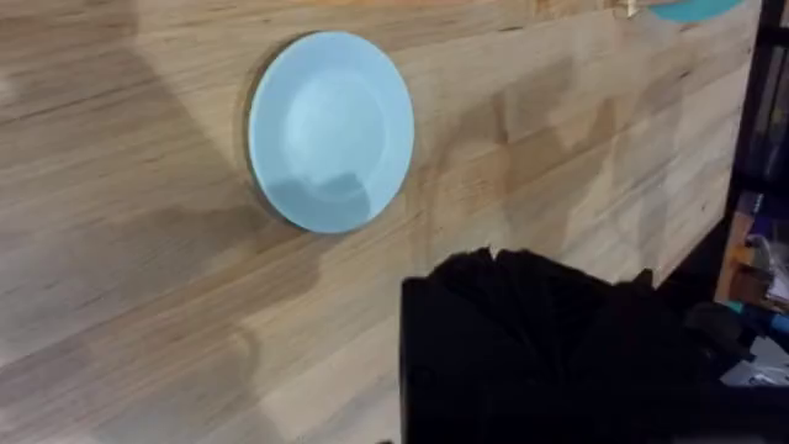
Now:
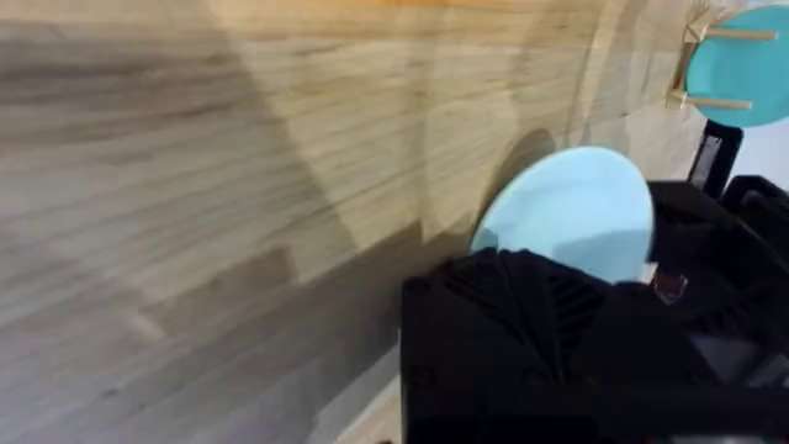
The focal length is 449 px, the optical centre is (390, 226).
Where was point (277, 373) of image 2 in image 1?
[32, 236]
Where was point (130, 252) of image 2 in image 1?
out of view
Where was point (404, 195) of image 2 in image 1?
[134, 107]
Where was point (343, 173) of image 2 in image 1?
[42, 88]
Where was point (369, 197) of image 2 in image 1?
[84, 108]
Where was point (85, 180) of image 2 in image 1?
out of view
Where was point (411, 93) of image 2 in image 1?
[101, 25]
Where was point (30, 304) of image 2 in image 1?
out of view
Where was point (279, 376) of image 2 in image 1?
[35, 239]
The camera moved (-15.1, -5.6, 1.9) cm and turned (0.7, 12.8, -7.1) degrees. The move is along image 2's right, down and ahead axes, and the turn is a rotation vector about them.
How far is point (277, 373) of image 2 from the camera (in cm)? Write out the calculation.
Match in image 1: (32, 236)
Lens distortion: small
Corrected for the turn = (32, 236) rotated by (-0.7, -12.8, 7.1) degrees = (-170, 182)
Parallax in x = -170 - 277 = -447 px
Pixels from centre = -170 - 390 = -560 px
Depth = (focal length * move right - pixels from centre * move ahead) / parallax = (449 * (-15.1) - (-560) * 1.9) / (-447) = (-6779.9 - (-1064)) / (-447) = -5715.9 / (-447) = 12.8 cm
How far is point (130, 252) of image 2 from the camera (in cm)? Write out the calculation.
Match in image 1: out of view, so can't triangulate
Estimated depth: about 8.4 cm
